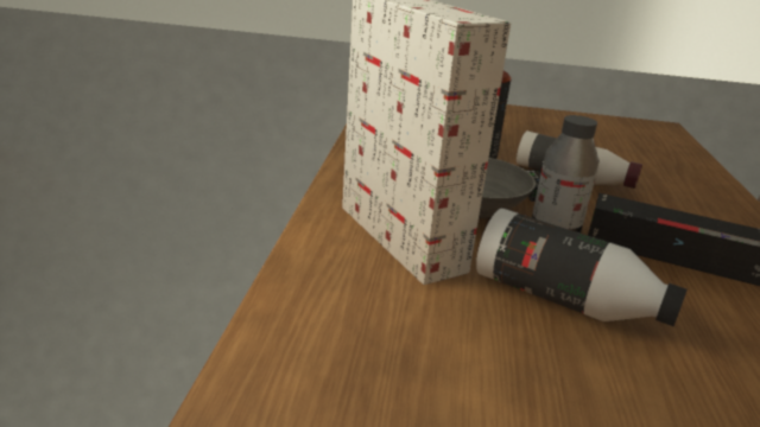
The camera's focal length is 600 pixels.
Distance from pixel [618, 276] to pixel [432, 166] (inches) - 6.3 inches
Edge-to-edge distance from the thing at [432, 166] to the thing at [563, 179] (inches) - 4.3 inches
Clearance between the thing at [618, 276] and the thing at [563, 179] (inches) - 2.5 inches
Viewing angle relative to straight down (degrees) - 63°
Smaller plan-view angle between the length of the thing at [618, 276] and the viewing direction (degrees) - 59°
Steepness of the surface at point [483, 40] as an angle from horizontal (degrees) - 90°
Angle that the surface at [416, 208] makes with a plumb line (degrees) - 0°
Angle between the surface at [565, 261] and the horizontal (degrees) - 52°
